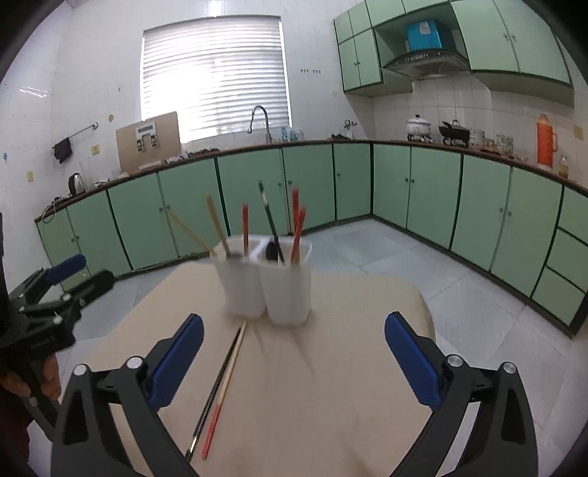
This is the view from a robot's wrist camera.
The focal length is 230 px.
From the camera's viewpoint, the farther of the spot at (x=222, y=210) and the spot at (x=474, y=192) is the spot at (x=222, y=210).
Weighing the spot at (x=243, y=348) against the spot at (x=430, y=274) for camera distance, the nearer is the spot at (x=243, y=348).
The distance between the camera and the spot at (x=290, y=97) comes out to 1.91 metres.
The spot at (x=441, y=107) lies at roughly 1.44 metres from the camera.
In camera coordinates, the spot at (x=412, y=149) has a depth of 1.43 metres.
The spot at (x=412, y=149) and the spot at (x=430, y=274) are 0.94 metres apart.
